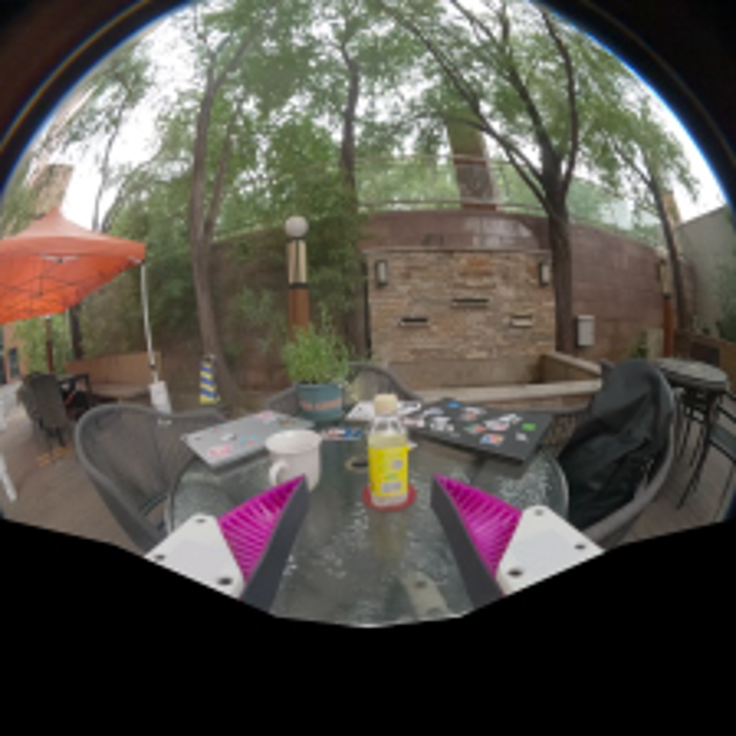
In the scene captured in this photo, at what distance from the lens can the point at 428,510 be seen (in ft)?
1.29

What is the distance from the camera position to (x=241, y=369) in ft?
10.76

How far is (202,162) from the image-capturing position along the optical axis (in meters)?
2.38

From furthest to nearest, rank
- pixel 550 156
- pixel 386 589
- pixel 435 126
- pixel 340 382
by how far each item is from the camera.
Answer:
pixel 435 126
pixel 550 156
pixel 340 382
pixel 386 589

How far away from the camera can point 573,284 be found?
9.528 feet

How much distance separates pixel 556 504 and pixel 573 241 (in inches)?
152.75

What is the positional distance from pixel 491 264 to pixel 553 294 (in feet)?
3.13

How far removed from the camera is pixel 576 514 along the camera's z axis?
1.423 ft

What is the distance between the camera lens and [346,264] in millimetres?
2861

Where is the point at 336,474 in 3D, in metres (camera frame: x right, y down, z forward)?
(-0.063, 0.207, 0.520)

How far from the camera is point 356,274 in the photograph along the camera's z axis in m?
2.95

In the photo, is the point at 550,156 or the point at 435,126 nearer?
the point at 550,156

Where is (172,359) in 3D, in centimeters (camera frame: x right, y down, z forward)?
(-261.5, -8.8, 314.8)

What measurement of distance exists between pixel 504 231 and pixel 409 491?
352.7 centimetres

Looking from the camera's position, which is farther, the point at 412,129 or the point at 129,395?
the point at 412,129

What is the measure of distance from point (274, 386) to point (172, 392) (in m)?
1.58

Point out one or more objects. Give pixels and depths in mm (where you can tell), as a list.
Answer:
- white cup [294,455]: 428 mm
- round glass table [363,566]
- small bottle [389,458]: 377 mm
- orange umbrella [57,264]
- potted plant [317,359]: 776 mm
- brick wall [458,307]: 3180 mm

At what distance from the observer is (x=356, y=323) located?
322.3cm
